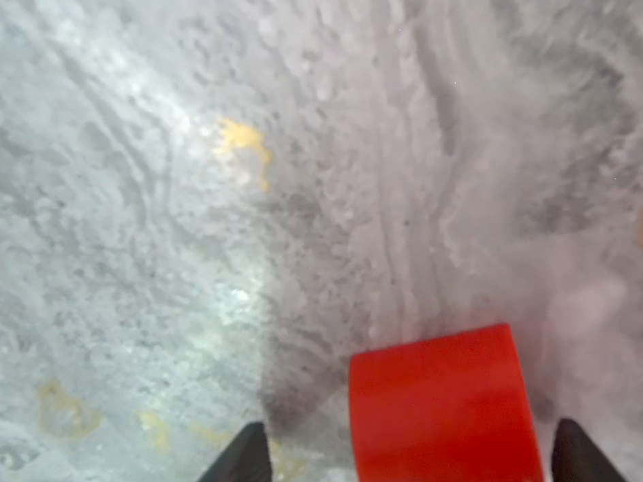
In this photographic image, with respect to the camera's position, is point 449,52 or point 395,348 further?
point 395,348

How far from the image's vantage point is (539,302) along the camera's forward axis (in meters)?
0.082

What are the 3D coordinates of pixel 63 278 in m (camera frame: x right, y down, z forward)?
(-0.046, 0.006, 0.095)

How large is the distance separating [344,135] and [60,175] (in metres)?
0.047

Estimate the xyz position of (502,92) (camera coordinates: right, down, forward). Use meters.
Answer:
(0.027, -0.021, 0.064)

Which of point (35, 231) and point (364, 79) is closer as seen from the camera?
point (364, 79)

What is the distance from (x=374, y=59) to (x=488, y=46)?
1.7cm

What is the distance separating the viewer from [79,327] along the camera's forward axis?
10.1 cm

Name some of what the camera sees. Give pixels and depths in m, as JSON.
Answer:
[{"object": "red rounded brick", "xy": [440, 404], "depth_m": 0.082}]

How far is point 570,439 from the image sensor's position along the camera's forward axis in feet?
0.274

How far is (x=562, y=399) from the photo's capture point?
0.093 meters

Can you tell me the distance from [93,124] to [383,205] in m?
0.047

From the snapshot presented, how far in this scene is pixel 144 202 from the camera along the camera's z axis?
84 mm

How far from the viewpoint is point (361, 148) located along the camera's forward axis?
0.072m

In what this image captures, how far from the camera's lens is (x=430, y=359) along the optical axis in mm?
86

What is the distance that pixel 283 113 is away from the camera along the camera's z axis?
7.1cm

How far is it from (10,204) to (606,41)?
99mm
